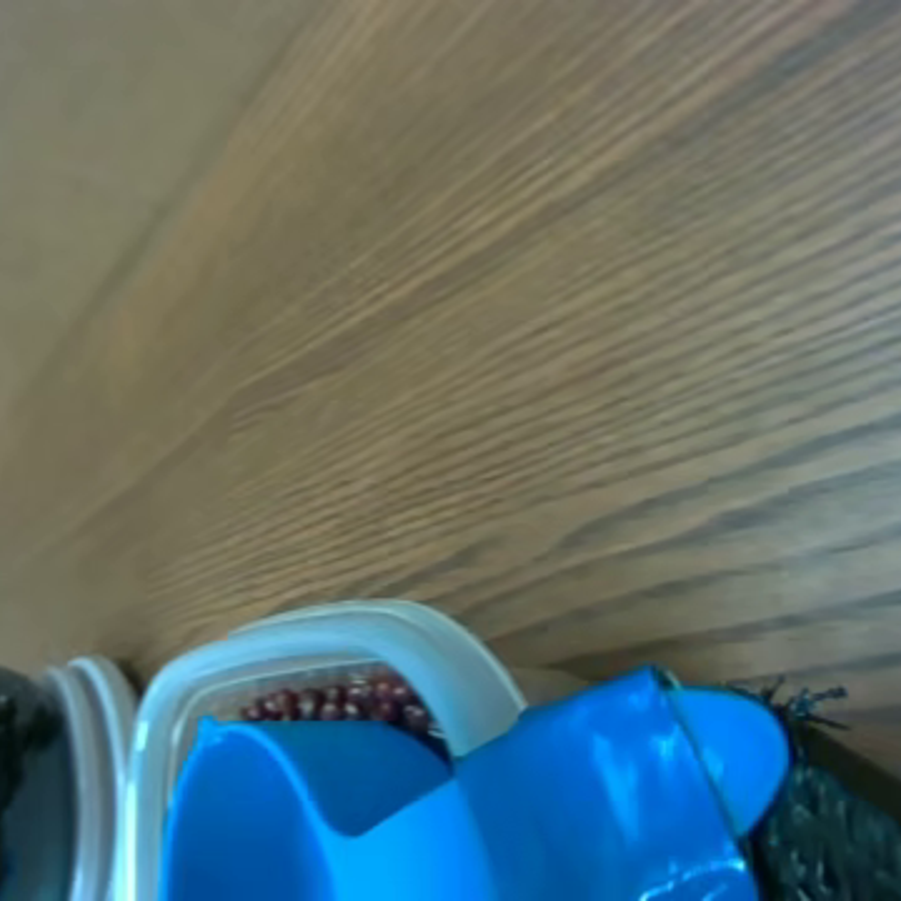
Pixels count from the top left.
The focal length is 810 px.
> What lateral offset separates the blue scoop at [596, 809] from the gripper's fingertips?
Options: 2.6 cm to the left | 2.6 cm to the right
2.6 cm to the right
